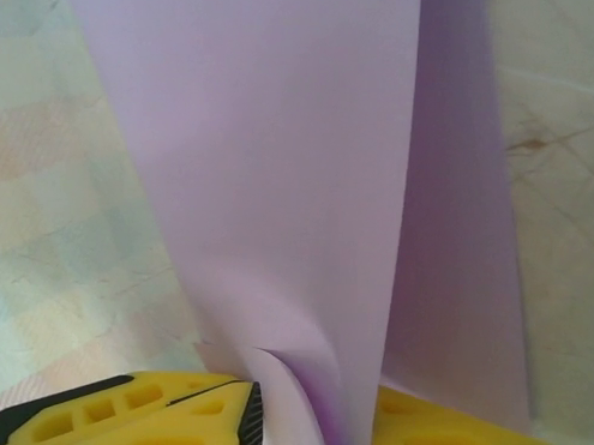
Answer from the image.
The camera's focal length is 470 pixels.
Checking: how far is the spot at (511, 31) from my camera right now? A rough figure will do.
6 cm
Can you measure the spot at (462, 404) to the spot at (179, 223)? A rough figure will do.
8 cm
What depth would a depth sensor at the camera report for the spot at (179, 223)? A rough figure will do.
13 cm
